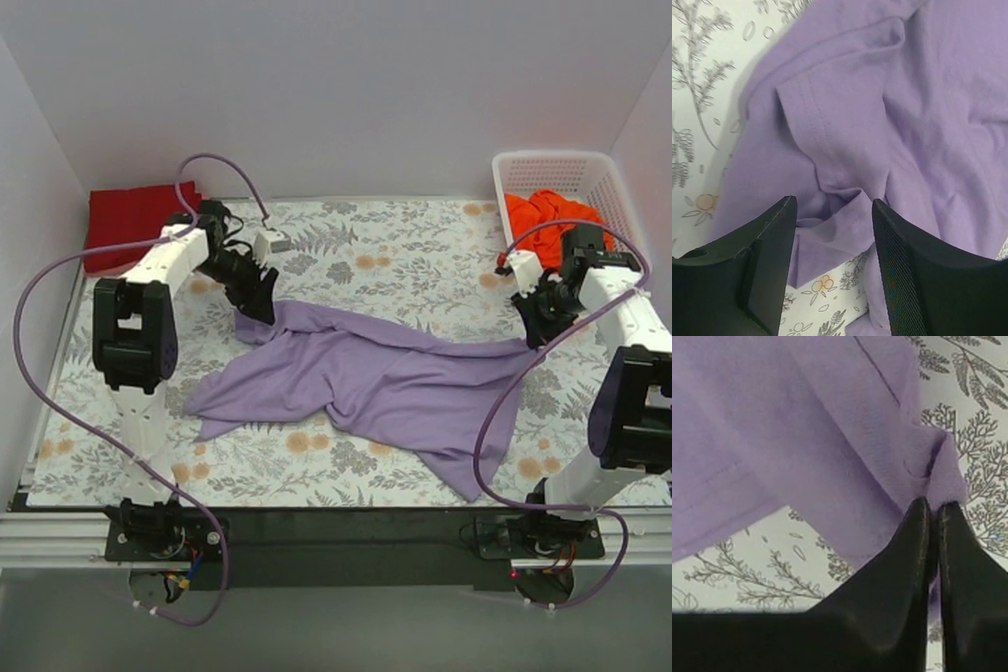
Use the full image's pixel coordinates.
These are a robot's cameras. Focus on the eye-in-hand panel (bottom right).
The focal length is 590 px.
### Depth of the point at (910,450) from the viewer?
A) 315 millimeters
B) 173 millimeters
B) 173 millimeters

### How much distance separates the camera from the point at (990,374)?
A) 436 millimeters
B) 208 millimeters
B) 208 millimeters

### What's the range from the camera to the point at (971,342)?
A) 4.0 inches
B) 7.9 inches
B) 7.9 inches

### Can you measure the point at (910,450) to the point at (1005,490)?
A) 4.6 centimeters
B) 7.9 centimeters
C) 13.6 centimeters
B) 7.9 centimeters

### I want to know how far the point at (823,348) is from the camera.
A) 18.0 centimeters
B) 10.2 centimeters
A) 18.0 centimeters

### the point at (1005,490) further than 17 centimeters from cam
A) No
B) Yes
B) Yes

